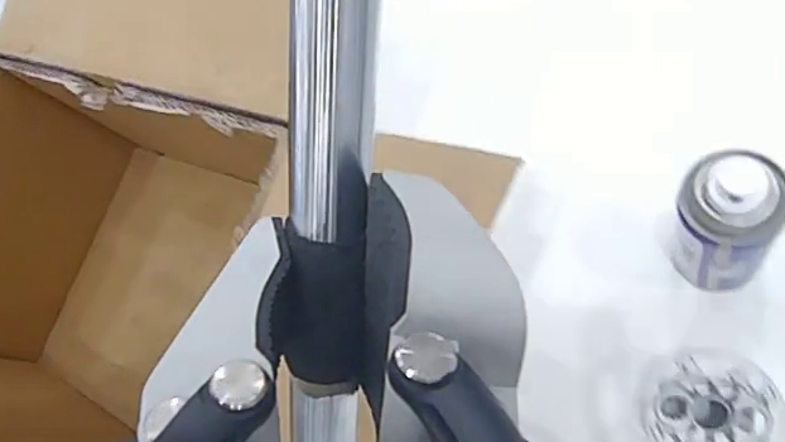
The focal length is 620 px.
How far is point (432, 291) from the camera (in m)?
0.09
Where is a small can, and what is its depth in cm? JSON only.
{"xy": [731, 195], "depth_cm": 25.6}
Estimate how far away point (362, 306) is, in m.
0.12
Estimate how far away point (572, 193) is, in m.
0.39
